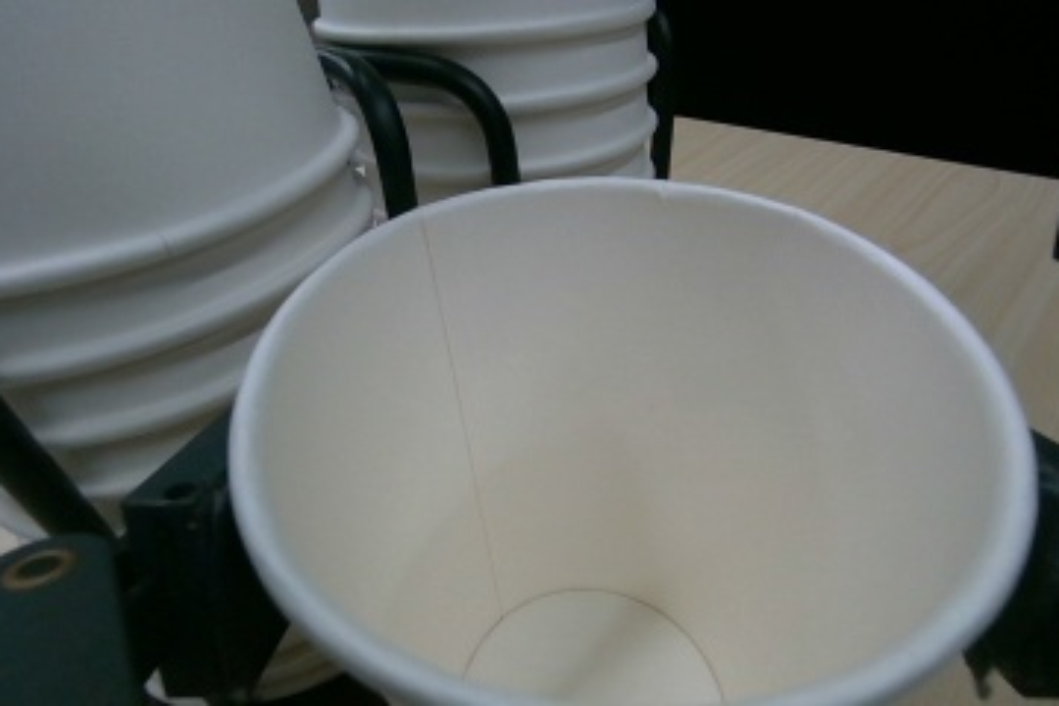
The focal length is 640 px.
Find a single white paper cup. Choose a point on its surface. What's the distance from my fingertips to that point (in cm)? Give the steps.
Where the fingertips would meet: at (602, 389), depth ≈ 11.2 cm
Single white paper cup: at (628, 442), depth ≈ 11.8 cm
Forward = object depth - fingertip depth = 11.8 - 11.2 = 0.6 cm
Right of the fingertips ≈ 0.5 cm
Down from the fingertips ≈ 1.0 cm
Total distance = √(forward² + right² + down²) = √(0.6² + 0.5² + 1.0²) = 1.3 cm
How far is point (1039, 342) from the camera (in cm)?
25.0
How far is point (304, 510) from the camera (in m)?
0.071
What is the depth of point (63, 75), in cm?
7.4
